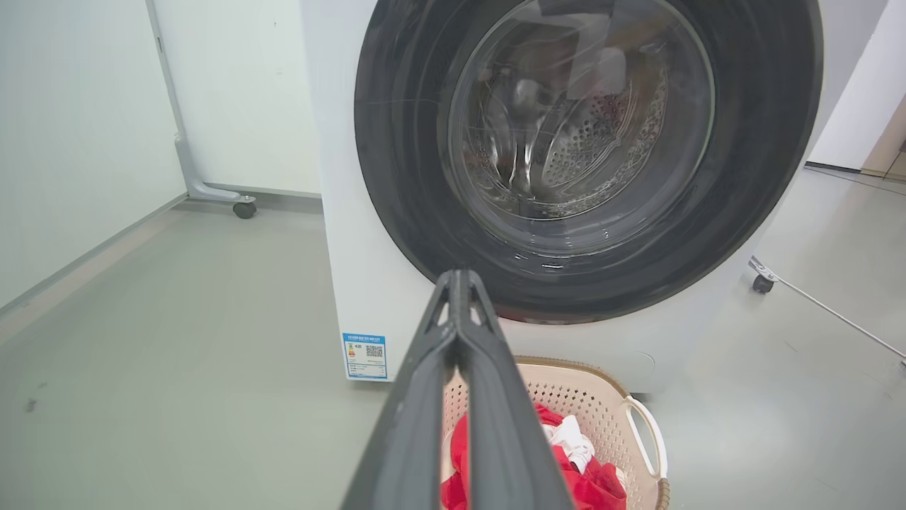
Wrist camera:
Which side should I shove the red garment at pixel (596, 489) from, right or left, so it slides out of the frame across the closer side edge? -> Left.
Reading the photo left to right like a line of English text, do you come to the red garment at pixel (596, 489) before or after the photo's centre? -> After.
